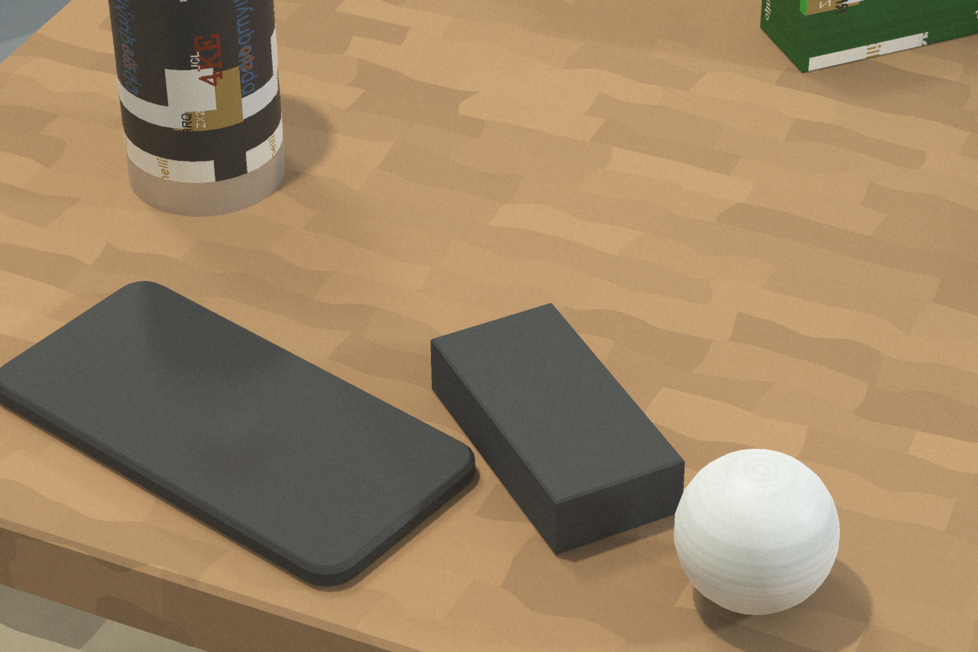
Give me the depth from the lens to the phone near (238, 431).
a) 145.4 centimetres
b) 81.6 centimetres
b) 81.6 centimetres
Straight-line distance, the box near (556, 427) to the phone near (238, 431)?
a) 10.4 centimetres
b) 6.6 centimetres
a) 10.4 centimetres
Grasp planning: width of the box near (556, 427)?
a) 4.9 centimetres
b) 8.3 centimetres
a) 4.9 centimetres
